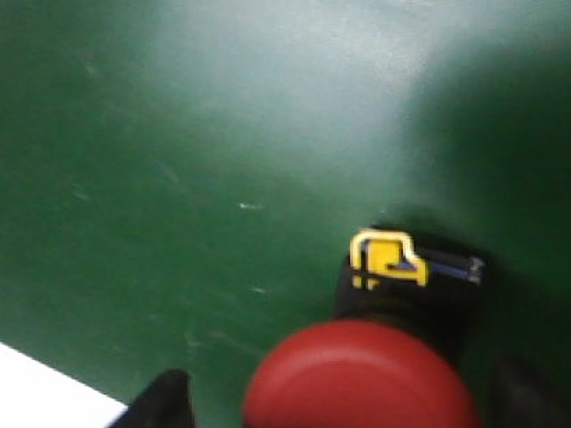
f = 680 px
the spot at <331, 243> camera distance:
0.181 m
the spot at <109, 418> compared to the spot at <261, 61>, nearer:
the spot at <261, 61>
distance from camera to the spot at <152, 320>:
0.199 m
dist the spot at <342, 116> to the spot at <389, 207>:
0.026 m
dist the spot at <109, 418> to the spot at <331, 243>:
0.162 m
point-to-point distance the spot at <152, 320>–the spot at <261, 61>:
0.079 m
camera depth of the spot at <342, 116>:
0.175 m
